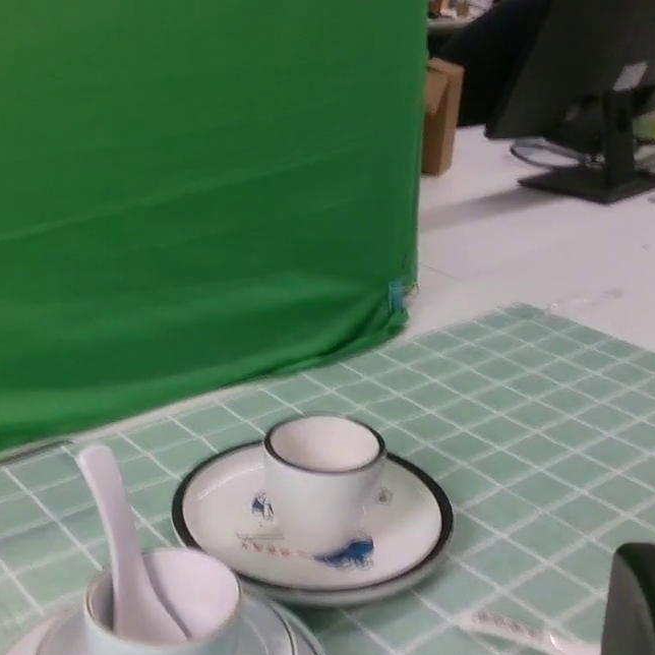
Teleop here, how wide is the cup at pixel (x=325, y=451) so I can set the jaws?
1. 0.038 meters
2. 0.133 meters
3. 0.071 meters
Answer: 3.
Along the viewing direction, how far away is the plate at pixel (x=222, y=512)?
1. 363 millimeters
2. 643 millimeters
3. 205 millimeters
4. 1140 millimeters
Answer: 2.
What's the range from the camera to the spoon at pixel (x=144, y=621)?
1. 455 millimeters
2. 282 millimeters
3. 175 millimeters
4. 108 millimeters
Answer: 1.
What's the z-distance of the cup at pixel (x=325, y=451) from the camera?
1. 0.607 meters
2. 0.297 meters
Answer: 1.
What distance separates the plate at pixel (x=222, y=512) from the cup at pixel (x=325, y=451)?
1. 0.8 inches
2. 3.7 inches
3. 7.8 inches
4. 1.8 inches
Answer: 2.
